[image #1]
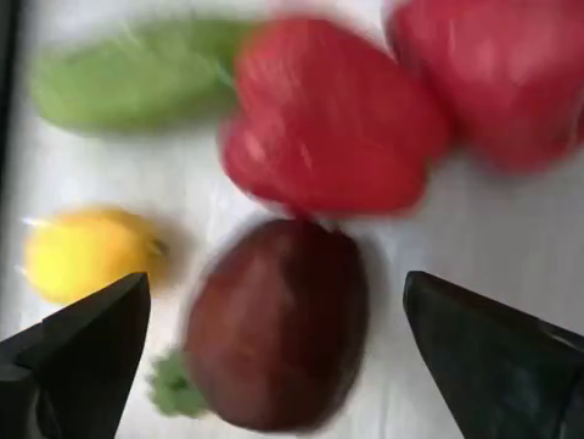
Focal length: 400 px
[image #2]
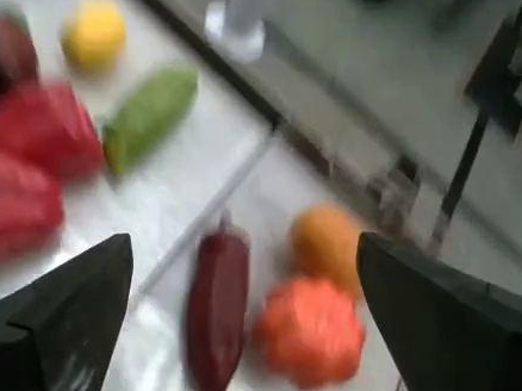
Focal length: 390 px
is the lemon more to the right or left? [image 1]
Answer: left
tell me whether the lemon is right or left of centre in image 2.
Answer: left
